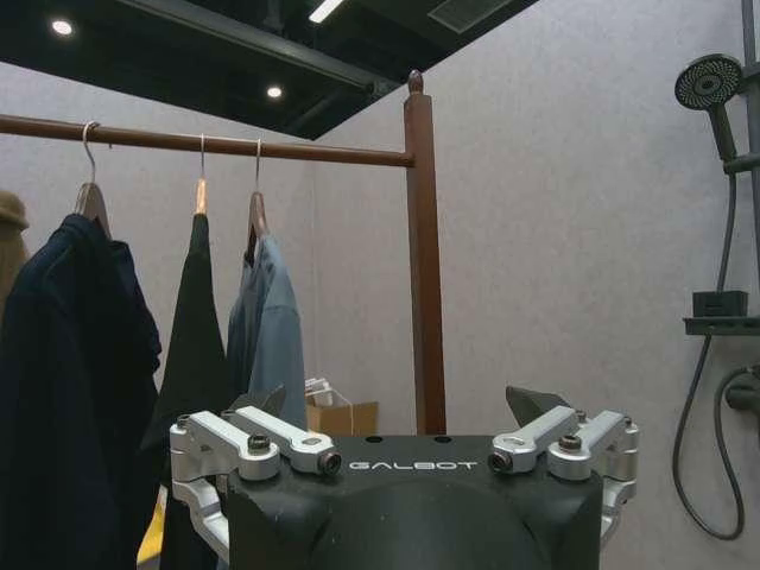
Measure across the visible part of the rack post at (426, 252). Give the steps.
True size ≈ 4.6 cm
Endpoints: (410, 253), (439, 252)
Apparent size = √((439 − 410)² + (253 − 252)²) = 29 px
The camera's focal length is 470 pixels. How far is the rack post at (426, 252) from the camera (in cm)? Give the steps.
Depth = focal length × true size ÷ apparent size = 470 × 4.6 ÷ 29 = 74.6 cm
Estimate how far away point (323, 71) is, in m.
4.330
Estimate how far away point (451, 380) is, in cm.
179.2
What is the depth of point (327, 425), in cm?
199.3
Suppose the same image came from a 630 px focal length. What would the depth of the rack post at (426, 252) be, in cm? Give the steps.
Depth = focal length × true size ÷ apparent size = 630 × 4.6 ÷ 29 = 99.9 cm
